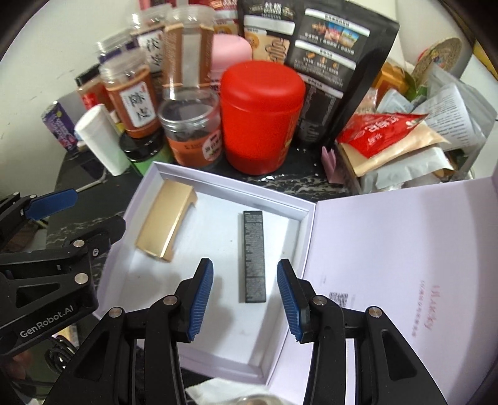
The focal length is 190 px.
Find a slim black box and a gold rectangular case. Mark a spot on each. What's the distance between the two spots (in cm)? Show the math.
Slim black box: at (254, 255), depth ~ 22.6 cm
Gold rectangular case: at (165, 224), depth ~ 21.7 cm
Offset across the image ~ 11.3 cm
Depth offset = 22.6 - 21.7 = 0.9 cm
Straight-line distance = sqrt(offset across the image**2 + depth offset**2) = sqrt(11.3**2 + 0.9**2) = 11.3 cm
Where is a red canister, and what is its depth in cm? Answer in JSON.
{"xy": [261, 118], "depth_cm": 18.9}
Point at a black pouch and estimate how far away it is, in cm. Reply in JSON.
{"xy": [317, 62], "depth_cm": 18.1}
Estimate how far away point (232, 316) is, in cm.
21.5
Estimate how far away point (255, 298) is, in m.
0.207
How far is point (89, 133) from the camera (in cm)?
18.8
